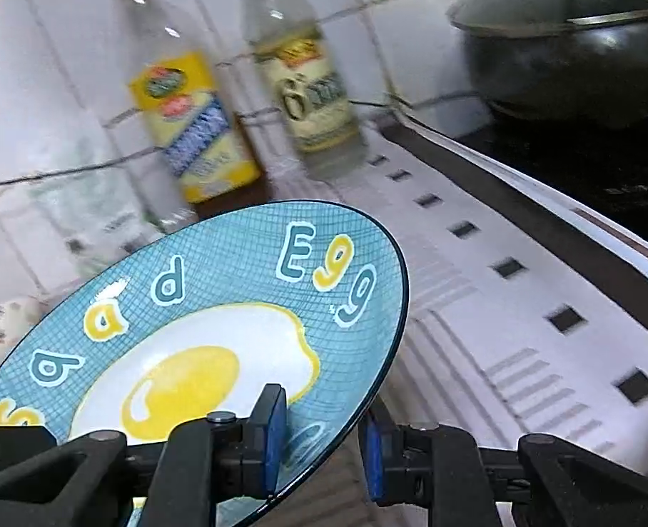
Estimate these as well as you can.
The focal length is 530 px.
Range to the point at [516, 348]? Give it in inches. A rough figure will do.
10
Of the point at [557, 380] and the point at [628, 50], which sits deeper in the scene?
point at [628, 50]
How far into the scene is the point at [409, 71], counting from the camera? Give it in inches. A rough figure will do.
22
